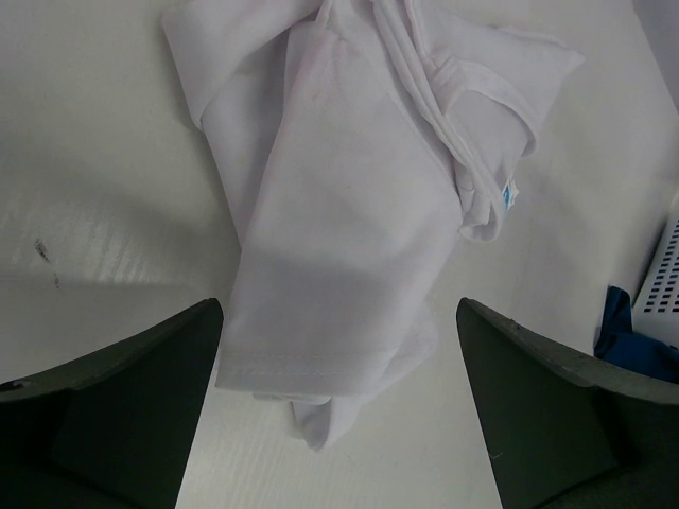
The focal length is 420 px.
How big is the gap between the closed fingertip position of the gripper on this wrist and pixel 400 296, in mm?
39

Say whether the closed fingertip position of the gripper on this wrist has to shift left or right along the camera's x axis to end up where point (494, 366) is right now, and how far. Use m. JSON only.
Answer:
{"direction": "right", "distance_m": 0.044}

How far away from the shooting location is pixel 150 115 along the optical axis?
0.497 feet

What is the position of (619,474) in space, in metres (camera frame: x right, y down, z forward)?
(0.043, 0.033, 0.064)

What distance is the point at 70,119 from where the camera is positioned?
0.136 m

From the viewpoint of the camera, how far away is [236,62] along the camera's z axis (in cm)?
15.4

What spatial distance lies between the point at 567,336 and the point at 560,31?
10.50 inches

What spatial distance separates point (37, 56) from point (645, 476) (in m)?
0.185

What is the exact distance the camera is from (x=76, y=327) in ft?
0.461

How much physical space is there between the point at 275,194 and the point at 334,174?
0.024 m

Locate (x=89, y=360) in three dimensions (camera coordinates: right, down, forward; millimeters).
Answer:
(-56, 22, 91)

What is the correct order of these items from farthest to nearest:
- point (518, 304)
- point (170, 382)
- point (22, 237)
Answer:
point (518, 304) > point (22, 237) > point (170, 382)

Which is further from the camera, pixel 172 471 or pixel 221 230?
pixel 221 230

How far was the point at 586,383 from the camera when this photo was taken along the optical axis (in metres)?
0.076

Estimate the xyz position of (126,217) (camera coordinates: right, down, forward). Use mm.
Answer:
(-77, -16, 148)

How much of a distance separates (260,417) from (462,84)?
17.2cm

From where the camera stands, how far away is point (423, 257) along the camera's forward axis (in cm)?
18.6

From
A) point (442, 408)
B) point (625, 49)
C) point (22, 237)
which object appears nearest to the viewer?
point (22, 237)

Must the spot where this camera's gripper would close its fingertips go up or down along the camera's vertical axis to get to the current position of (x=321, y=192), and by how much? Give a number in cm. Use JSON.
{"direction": "up", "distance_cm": 4.3}

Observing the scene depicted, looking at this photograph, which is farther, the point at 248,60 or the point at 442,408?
the point at 442,408

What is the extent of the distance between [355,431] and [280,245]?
0.122m

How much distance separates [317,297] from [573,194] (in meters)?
0.314

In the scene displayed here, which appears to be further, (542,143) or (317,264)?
(542,143)

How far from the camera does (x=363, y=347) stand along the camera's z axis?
0.169 metres

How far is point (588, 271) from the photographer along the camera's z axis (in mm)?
407

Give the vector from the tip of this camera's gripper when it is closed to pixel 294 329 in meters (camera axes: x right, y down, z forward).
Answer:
(-0.017, 0.009, 0.012)

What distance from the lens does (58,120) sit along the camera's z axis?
0.135 metres
